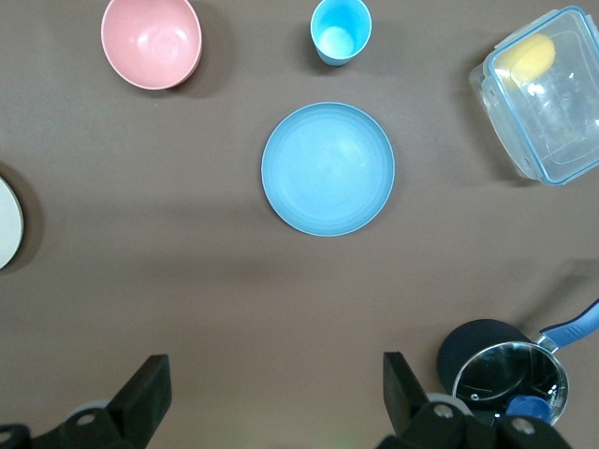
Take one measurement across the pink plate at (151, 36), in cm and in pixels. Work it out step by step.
Actual size: about 13.1 cm
Opposite edges: (103, 44), (201, 44)
Apparent size = 201 - 103 = 98 px
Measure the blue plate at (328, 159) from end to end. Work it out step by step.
Actual size: about 20.0 cm
Opposite edges: (328, 103), (328, 236)
Apparent size = 236 - 103 = 133 px
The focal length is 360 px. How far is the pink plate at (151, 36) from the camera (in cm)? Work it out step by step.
Distance = focal length * actual size / apparent size = 360 * 13.1 / 98 = 48.1 cm
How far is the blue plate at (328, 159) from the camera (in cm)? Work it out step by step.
Distance = focal length * actual size / apparent size = 360 * 20.0 / 133 = 54.1 cm
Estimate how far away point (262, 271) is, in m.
0.594
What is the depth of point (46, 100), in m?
0.549
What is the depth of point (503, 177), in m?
0.560
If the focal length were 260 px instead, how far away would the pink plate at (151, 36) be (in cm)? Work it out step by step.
Distance = focal length * actual size / apparent size = 260 * 13.1 / 98 = 34.8 cm
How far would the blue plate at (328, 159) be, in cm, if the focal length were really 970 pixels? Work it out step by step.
Distance = focal length * actual size / apparent size = 970 * 20.0 / 133 = 145.9 cm
